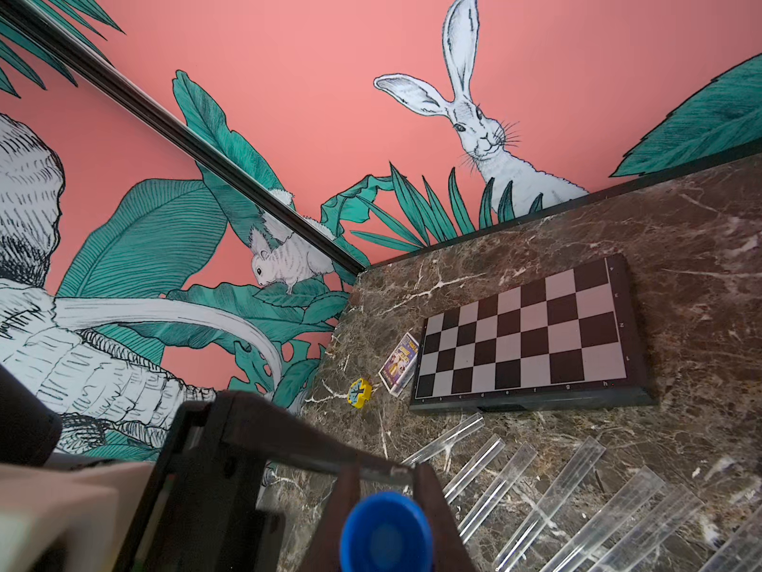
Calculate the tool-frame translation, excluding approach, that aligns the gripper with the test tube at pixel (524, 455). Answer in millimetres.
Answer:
right 149mm, down 204mm
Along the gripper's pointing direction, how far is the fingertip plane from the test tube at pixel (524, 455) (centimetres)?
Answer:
about 16.9cm
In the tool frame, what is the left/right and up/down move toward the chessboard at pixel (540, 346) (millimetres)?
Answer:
right 172mm, down 118mm
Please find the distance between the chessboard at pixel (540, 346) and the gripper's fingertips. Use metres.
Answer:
about 0.311m
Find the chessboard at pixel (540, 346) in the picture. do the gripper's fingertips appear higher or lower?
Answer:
lower
